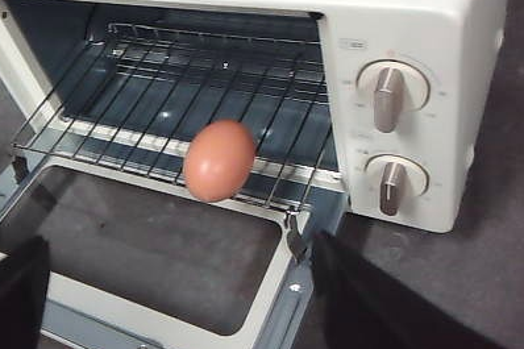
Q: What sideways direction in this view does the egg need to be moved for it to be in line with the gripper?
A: left
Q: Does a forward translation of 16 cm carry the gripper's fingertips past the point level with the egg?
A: No.
